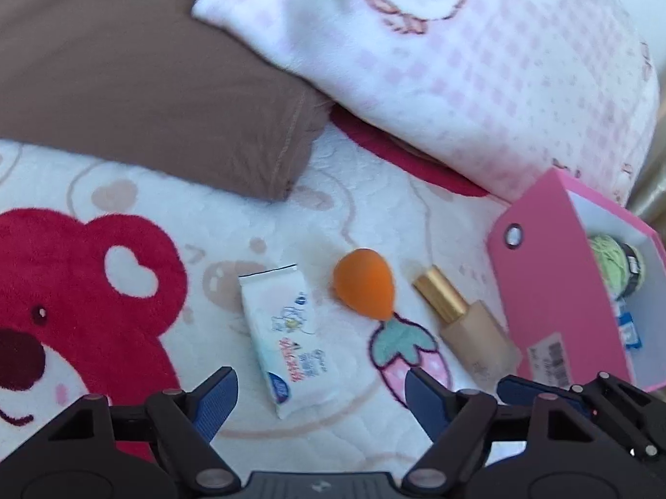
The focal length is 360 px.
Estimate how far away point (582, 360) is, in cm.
21.3
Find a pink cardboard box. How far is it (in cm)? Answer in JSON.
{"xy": [562, 321], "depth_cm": 23.8}
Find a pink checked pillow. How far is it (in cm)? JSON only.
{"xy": [508, 85], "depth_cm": 27.0}
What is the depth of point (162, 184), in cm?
23.9
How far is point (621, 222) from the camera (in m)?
0.315
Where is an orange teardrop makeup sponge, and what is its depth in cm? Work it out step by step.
Pixel: (362, 273)
Endpoints: (363, 248), (363, 315)
Size in pixels = 315 - 248 = 67 px
Actual size ≈ 4.5 cm
Distance = focal length * actual size / size in pixels = 360 * 4.5 / 67 = 24.2 cm
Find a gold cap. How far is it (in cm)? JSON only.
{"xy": [432, 284], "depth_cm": 26.8}
